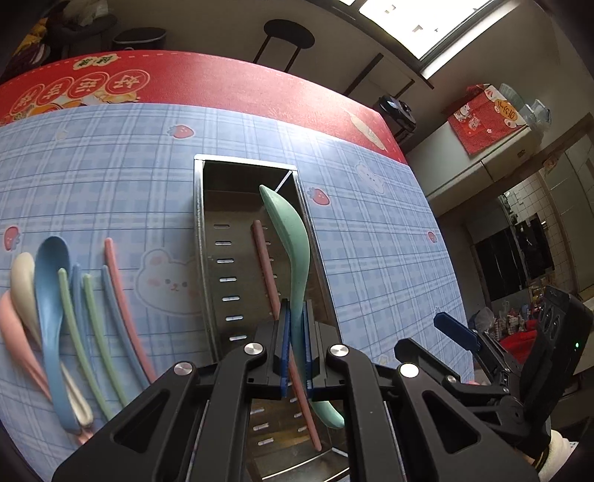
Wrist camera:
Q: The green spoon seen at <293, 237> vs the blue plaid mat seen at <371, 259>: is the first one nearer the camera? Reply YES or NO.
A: YES
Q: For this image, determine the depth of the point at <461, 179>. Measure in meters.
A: 1.230 m
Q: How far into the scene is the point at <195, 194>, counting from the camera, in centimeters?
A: 15.0 cm
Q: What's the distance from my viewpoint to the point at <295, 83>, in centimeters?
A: 38.3 cm
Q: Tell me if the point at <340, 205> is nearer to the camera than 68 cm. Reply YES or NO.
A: YES
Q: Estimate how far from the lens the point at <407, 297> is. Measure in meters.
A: 0.280 m
